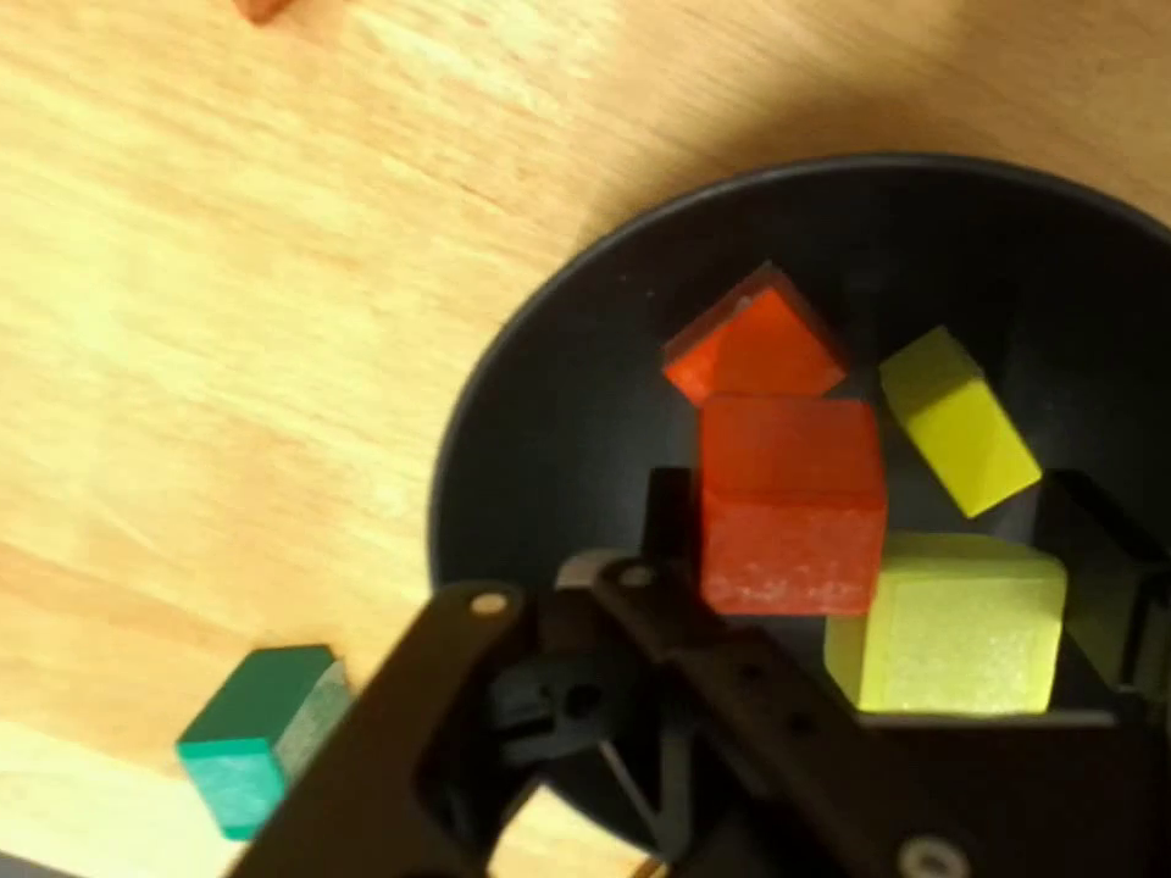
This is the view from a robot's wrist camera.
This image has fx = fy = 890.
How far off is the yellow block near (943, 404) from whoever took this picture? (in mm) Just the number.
183
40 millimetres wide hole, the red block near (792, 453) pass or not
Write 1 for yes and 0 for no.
1
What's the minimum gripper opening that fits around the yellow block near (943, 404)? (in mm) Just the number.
18
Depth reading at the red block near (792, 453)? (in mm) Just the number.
151
